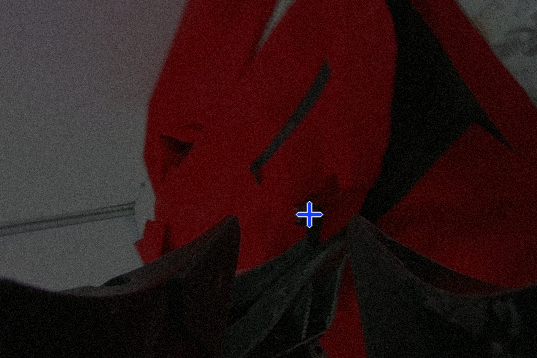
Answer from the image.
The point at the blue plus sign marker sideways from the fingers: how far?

Right by 8 mm.

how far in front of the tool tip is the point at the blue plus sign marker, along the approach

6 mm.

